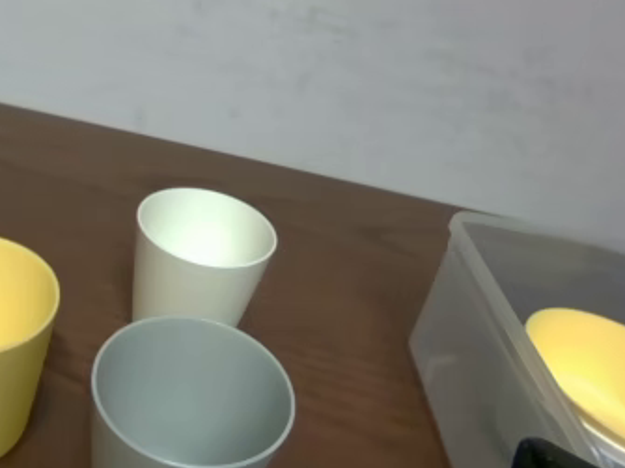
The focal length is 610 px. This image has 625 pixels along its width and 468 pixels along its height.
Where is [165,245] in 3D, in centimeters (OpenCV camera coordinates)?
(-8.3, 0.6, 33.4)

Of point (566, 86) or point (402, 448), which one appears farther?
point (566, 86)

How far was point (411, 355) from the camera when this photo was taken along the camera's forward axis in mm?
418

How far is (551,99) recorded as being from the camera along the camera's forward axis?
61.7cm

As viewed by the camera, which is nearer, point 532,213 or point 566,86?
point 566,86

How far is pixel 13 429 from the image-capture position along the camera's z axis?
24.6 centimetres

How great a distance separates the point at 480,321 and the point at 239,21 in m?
0.353

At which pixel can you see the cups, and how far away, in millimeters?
(191, 437), 273 millimeters

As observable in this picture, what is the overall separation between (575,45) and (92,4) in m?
0.432

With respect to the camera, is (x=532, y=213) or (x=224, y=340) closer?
(x=224, y=340)

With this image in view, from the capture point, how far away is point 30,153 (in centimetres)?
49.1

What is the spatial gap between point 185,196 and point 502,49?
37.4cm

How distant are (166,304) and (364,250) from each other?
253 mm

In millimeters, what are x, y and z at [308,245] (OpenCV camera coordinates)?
(-5, 9, 507)

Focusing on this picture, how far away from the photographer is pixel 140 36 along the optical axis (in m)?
0.538

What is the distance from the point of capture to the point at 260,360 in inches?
9.59

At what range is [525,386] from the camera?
280 mm

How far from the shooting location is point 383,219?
23.35 inches
